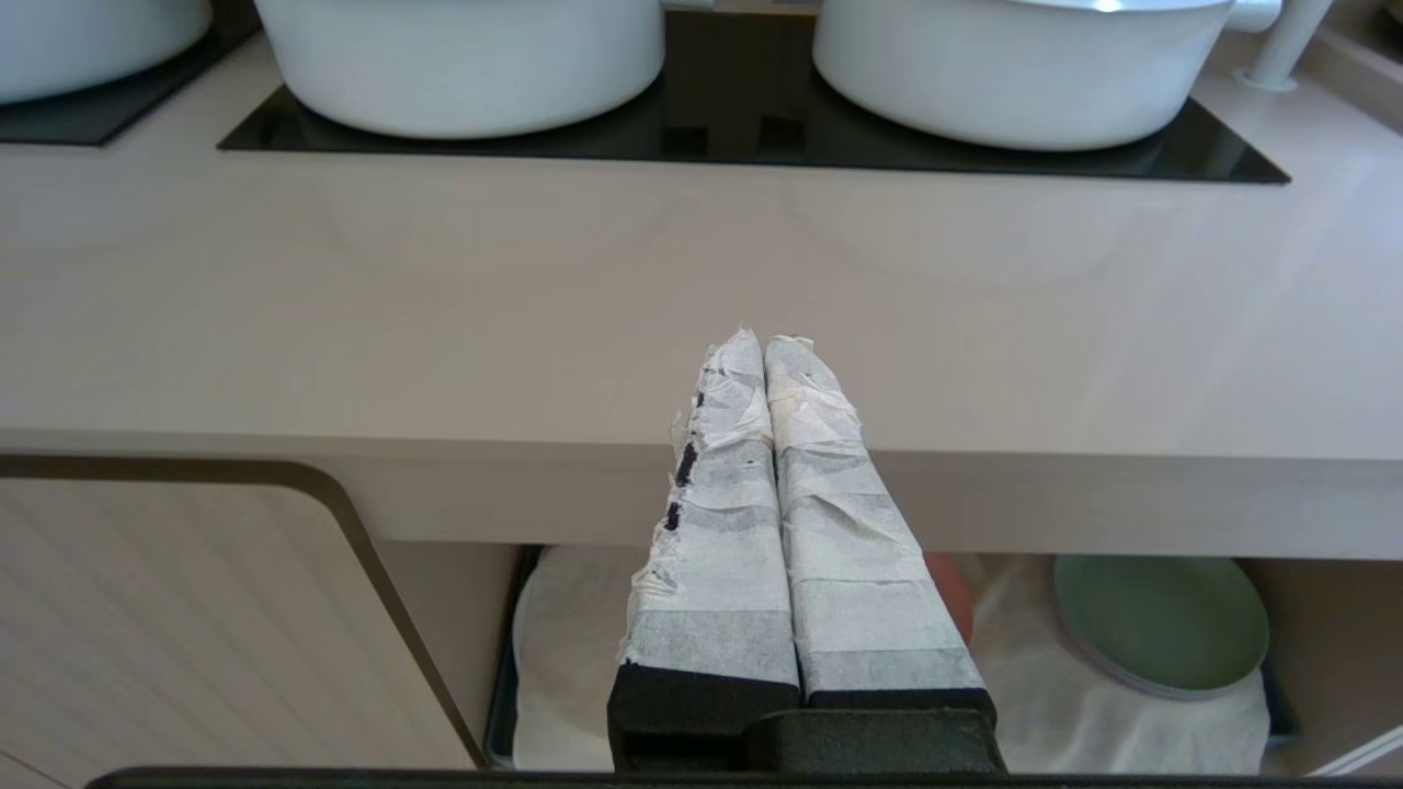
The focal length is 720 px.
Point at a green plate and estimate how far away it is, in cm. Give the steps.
Pixel: (1162, 625)
Edges: (1061, 625), (1269, 631)
Apparent span = sqrt((1269 - 1061)^2 + (631 - 625)^2) = 208 px
Physical span ≈ 20.3 cm
Depth = focal length * physical span / apparent span = 720 * 20.3 / 208 = 70.3 cm
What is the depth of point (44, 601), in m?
0.44
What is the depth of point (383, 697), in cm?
54.0
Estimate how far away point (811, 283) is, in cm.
42.9
